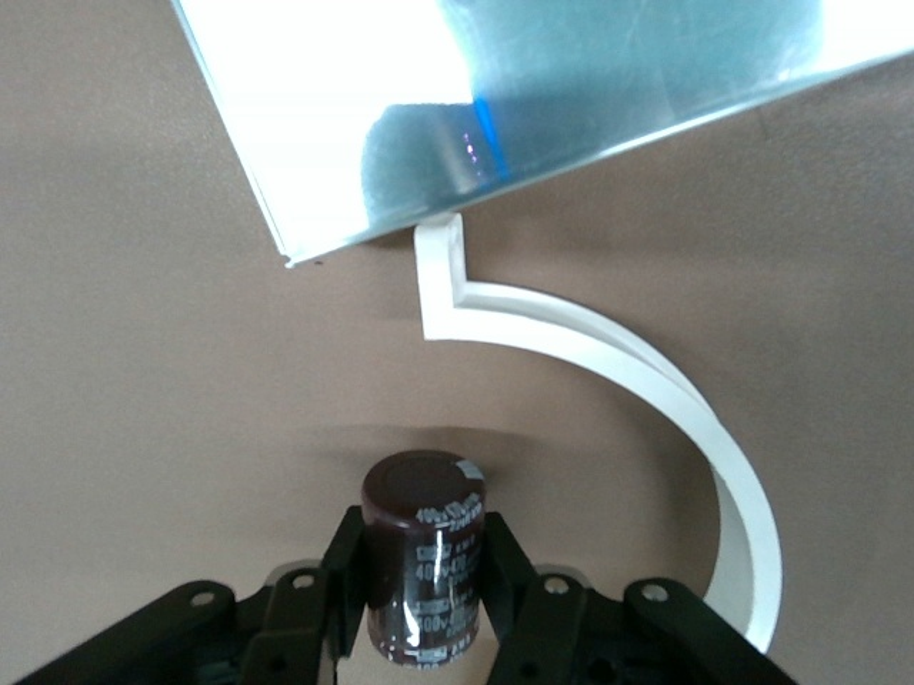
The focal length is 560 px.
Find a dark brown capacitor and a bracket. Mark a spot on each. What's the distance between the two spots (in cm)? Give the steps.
Dark brown capacitor: pixel (424, 550), depth: about 12.4 cm
Bracket: pixel (657, 394), depth: about 12.4 cm
Gap in the image plane: about 6.3 cm
Depth gap = 12.4 - 12.4 = 0.0 cm
Straight-line distance = sqrt(gap in the image plane^2 + depth gap^2) = sqrt(6.3^2 + 0.0^2) = 6.3 cm
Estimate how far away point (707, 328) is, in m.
0.143
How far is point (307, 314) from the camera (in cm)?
15.4
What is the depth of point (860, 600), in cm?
16.4
